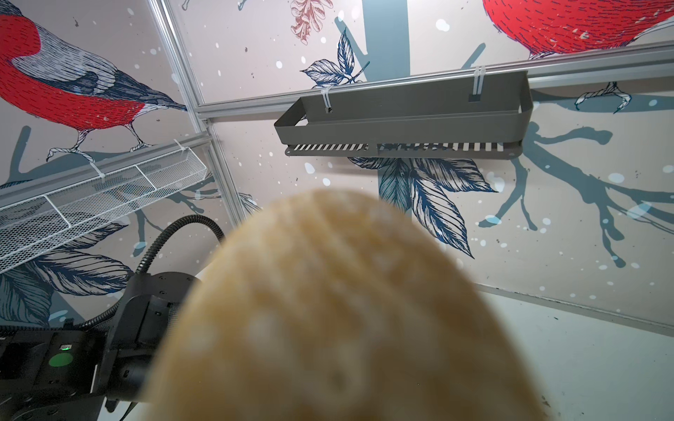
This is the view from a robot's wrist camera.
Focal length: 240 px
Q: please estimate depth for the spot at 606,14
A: Roughly 32.2 cm
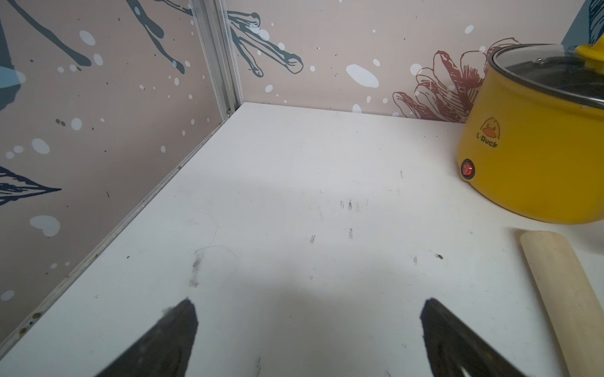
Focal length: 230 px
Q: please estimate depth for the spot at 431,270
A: Roughly 20.8 cm
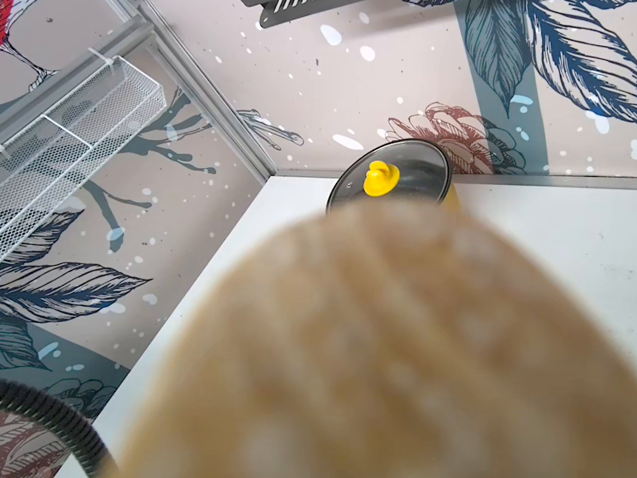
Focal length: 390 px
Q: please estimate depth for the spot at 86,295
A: Roughly 77.2 cm
